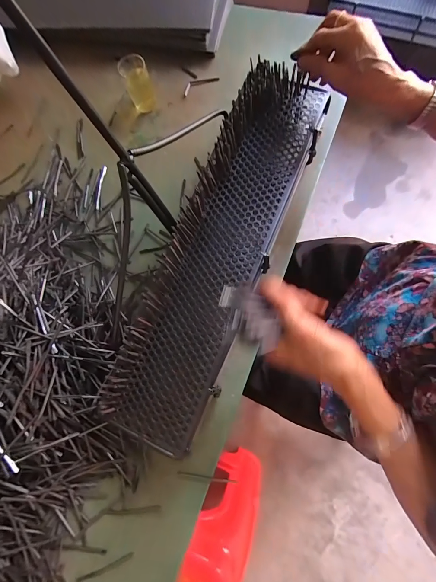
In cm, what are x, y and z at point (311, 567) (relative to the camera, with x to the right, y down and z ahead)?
(31.5, 93.0, 87.2)

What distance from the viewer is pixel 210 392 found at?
0.37 metres

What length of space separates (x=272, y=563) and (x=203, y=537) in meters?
0.57

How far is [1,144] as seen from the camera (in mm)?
664

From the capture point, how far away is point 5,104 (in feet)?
2.11

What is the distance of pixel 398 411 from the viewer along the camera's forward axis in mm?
263

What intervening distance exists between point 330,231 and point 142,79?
0.84 meters

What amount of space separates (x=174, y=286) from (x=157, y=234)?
0.16 metres

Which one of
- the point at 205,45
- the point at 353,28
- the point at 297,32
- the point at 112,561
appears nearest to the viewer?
the point at 353,28

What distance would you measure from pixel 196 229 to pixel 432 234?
109.9 cm

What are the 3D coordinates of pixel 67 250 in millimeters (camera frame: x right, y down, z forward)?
(-298, -79, 545)

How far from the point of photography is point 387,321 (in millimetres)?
370

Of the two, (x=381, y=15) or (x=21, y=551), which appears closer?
(x=21, y=551)

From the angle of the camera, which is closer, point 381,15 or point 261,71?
point 261,71

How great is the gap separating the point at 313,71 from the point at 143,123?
35.2cm

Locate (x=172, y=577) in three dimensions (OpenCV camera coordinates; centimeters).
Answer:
(-7.0, 43.7, 40.0)

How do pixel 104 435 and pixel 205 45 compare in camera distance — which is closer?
pixel 104 435

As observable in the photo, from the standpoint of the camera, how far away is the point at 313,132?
1.417ft

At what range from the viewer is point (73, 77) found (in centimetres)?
68.8

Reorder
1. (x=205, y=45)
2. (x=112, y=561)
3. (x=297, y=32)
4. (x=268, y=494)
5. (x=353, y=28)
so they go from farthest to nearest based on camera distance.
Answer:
(x=268, y=494)
(x=297, y=32)
(x=205, y=45)
(x=112, y=561)
(x=353, y=28)

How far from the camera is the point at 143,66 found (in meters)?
0.54

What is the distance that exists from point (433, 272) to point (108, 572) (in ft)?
2.16

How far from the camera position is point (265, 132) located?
1.473 feet
